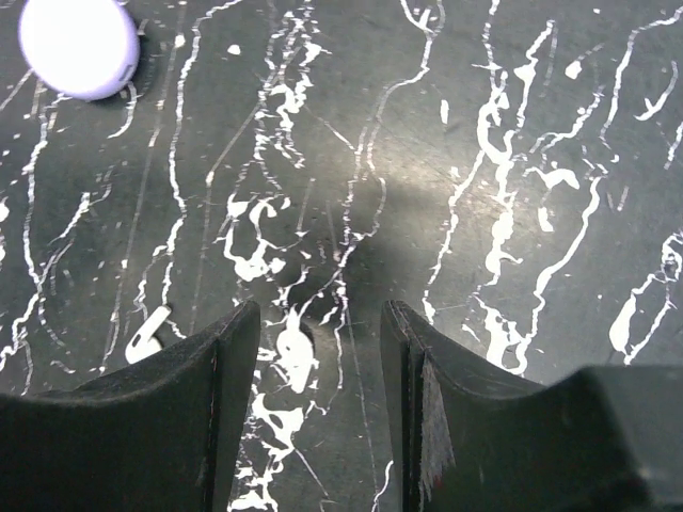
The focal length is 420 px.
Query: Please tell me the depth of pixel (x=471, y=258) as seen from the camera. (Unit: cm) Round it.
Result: around 20 cm
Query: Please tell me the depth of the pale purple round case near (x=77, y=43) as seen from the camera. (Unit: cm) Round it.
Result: around 18 cm
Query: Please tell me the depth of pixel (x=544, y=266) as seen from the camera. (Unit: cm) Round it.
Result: around 20 cm
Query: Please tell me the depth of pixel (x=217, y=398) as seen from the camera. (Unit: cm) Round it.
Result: around 10 cm
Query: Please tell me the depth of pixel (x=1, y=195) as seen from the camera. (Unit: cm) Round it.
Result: around 21 cm
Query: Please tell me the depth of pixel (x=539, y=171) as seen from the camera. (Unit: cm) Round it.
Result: around 19 cm
